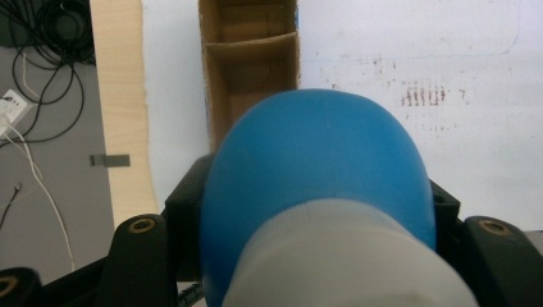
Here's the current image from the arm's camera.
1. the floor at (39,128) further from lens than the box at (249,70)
Yes
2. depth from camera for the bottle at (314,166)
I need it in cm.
Around 7.0 cm.
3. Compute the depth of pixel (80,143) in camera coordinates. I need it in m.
It's roughly 1.139 m from the lens.
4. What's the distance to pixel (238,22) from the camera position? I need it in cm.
About 43.7 cm.
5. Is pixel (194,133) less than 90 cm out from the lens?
Yes
